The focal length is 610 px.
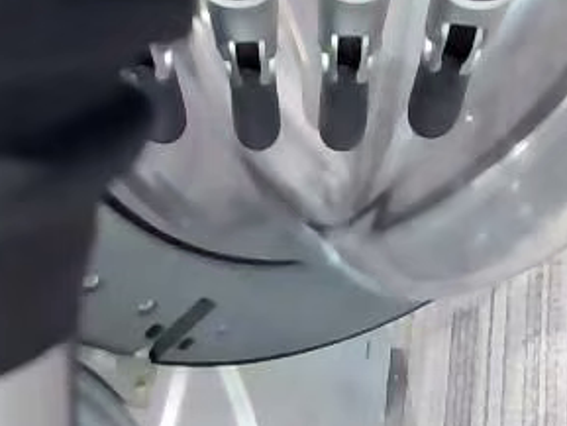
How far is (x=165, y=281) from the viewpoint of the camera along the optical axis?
0.28 metres

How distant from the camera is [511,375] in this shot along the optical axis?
1.882ft

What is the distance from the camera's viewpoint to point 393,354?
2.024 ft

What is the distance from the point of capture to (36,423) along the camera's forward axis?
8.9 centimetres

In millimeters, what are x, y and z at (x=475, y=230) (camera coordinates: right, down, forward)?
(70, 6, 218)

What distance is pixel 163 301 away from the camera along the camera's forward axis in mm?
285

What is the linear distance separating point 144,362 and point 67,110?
260 millimetres

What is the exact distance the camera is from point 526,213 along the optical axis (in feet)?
0.70

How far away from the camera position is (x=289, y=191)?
23.0 cm

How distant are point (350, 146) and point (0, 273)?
5.57 inches

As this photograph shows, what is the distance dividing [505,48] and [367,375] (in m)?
0.39

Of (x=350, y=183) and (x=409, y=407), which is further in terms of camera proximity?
(x=409, y=407)

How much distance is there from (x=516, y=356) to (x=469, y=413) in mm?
74

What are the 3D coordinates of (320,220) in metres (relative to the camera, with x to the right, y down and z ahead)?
(0.014, 0.003, 0.230)

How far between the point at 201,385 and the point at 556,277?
396 millimetres

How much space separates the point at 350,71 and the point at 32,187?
120 mm

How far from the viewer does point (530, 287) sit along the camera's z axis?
23.67 inches

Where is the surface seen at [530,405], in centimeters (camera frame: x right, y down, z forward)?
(23.3, 18.1, 55.0)

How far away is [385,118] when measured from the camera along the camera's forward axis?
0.22 metres
